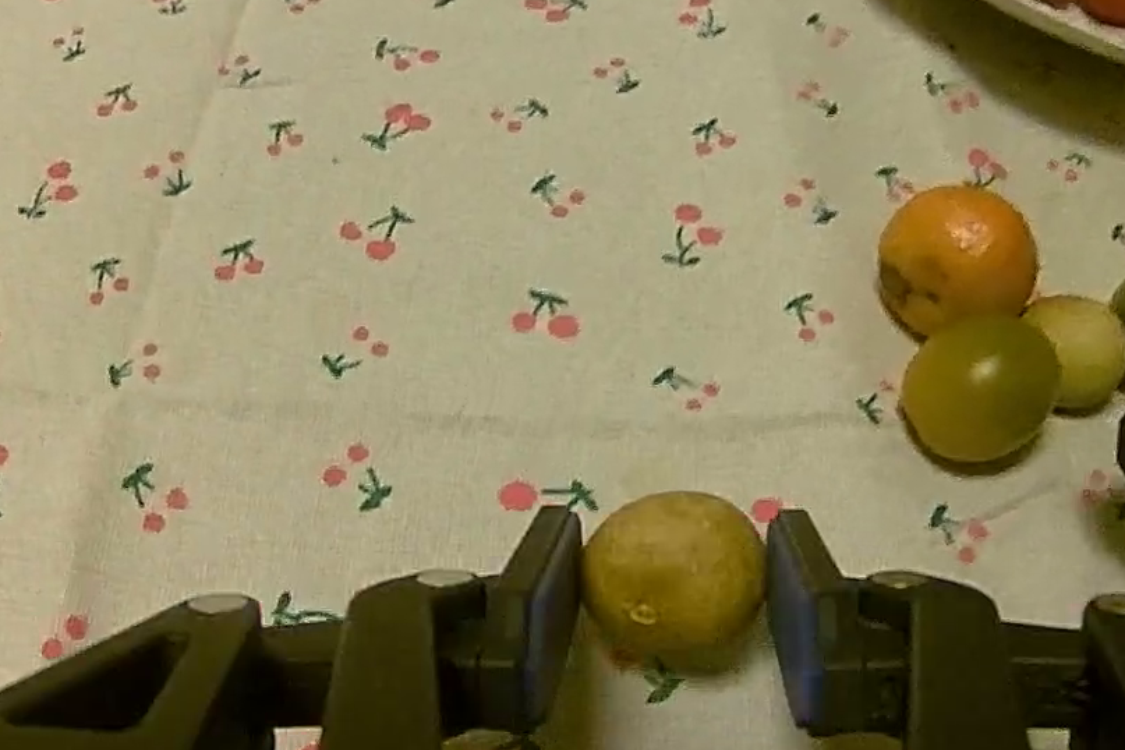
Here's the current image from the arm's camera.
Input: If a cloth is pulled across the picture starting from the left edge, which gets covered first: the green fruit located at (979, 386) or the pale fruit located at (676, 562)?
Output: the pale fruit
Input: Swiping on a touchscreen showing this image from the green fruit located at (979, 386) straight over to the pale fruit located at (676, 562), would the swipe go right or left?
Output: left
